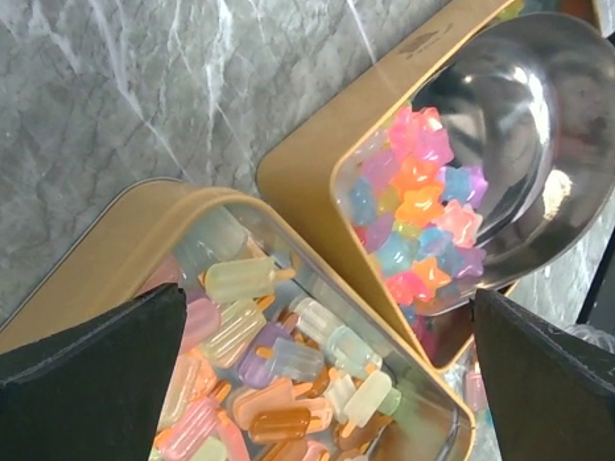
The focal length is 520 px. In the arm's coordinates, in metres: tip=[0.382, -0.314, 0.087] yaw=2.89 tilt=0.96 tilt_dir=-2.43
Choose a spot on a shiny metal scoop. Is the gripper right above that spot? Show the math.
Shiny metal scoop: pixel (532, 101)
Going straight down, the gripper lands at: (236, 266)
Gap right in the picture ≈ 0.148 m
Gap up in the picture ≈ 0.070 m
Picture right, in the arm's axes = (cos(yaw), sin(yaw)) = (cos(2.89), sin(2.89)) = (-0.969, 0.249)
Picture up, in the arm's axes = (-sin(yaw), cos(yaw)) = (-0.249, -0.969)
Move = gap right × picture right + gap up × picture up = 0.148 × (-0.969, 0.249) + 0.070 × (-0.249, -0.969) = (-0.161, -0.031) m
Target = tip + move = (0.382, -0.314) + (-0.161, -0.031) = (0.221, -0.345) m
Length of the move = √((-0.161)² + (-0.031)²) = 0.164 m
Lined up (within 0.02 m)? 0.164 ≥ 0.02, so no
